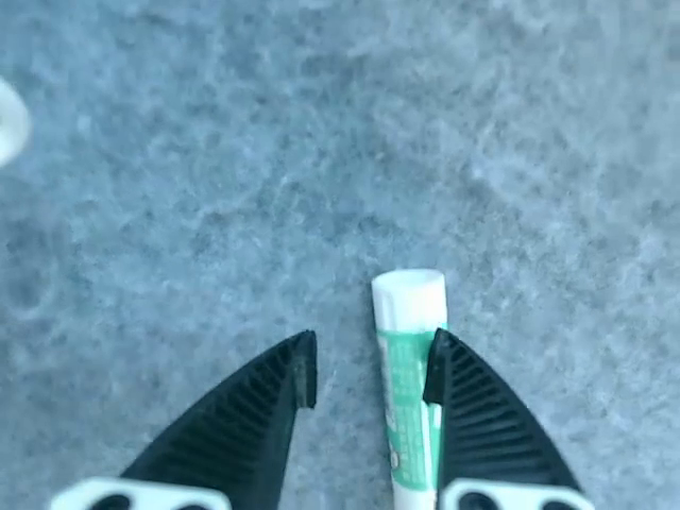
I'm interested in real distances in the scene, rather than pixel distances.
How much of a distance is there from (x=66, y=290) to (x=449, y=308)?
0.114 metres

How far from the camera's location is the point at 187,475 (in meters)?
0.080

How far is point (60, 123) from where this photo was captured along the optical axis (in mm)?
134

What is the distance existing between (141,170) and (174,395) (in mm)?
69

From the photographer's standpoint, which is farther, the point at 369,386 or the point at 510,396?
the point at 369,386

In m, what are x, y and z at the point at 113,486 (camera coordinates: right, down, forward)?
(-0.035, 0.034, 0.071)

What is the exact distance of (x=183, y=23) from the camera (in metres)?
0.128

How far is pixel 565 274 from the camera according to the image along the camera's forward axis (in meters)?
0.139

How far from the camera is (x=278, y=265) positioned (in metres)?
0.140

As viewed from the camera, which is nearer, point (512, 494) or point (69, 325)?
point (512, 494)

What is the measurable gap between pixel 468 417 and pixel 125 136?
0.376 ft

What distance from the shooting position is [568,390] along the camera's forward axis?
0.145 metres

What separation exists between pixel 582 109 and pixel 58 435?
0.185 m

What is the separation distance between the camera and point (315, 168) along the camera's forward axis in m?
0.135

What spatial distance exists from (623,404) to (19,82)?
19.8 centimetres

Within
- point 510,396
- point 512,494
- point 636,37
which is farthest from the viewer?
point 636,37

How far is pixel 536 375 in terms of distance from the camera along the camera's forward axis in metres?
0.145

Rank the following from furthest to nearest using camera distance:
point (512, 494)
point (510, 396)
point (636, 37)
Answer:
point (636, 37), point (510, 396), point (512, 494)

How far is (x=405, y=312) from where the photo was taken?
0.133 meters

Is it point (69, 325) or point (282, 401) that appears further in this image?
point (69, 325)

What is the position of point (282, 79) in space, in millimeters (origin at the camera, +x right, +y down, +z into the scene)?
(-19, -48, 130)

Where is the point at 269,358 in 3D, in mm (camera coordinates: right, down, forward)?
(-19, 24, 113)

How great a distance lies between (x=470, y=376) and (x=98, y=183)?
11.3 centimetres
